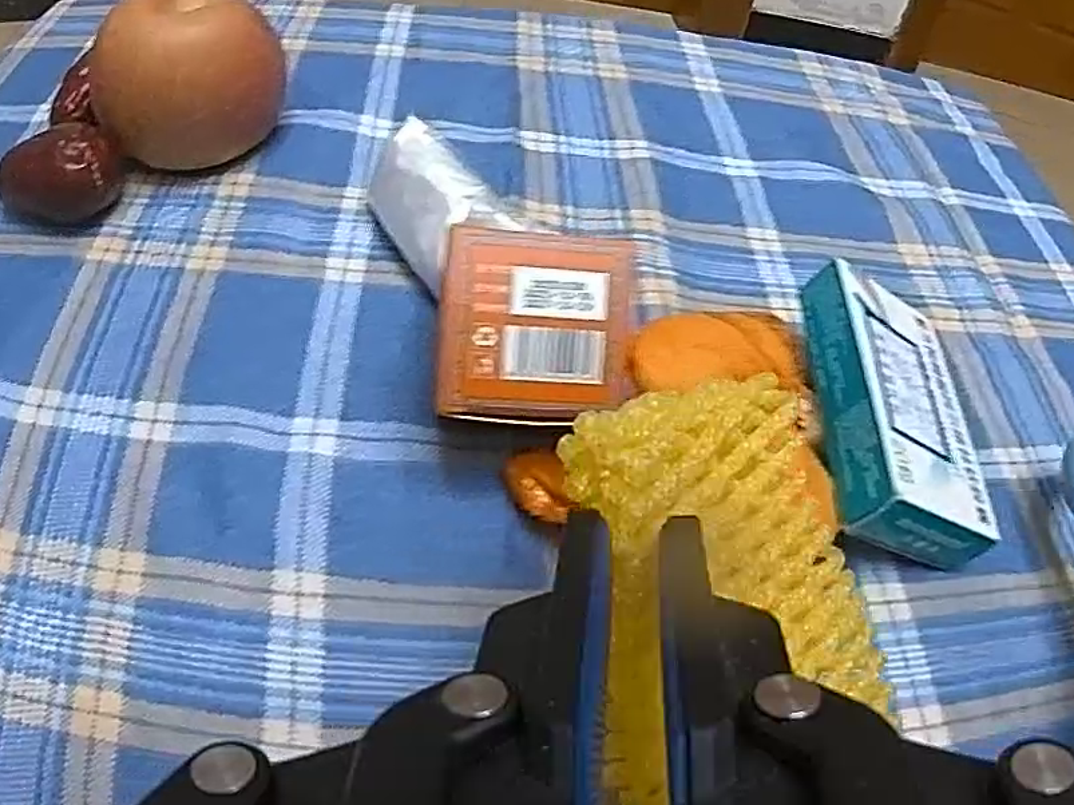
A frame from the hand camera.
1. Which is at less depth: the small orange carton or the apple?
The small orange carton
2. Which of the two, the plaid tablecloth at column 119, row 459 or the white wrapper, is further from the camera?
The white wrapper
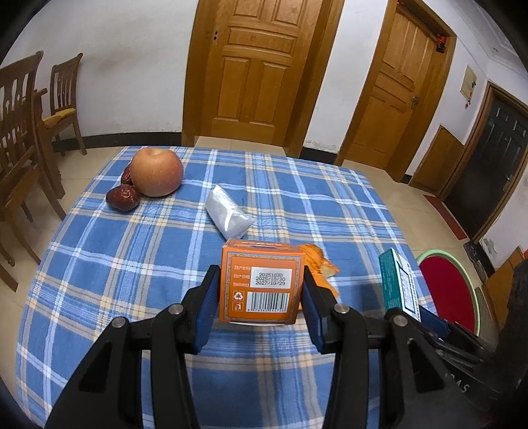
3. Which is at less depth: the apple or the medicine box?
The medicine box
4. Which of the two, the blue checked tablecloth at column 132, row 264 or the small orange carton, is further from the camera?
The blue checked tablecloth
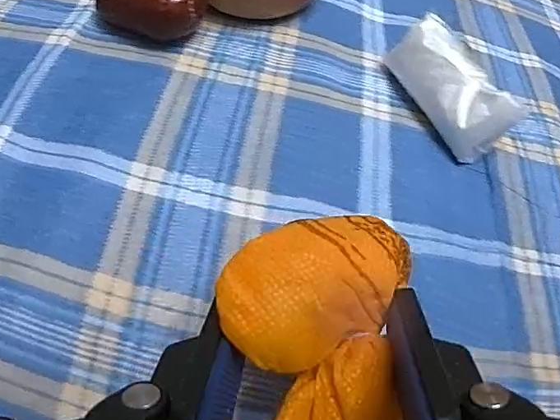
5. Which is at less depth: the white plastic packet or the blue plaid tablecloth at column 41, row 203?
The blue plaid tablecloth
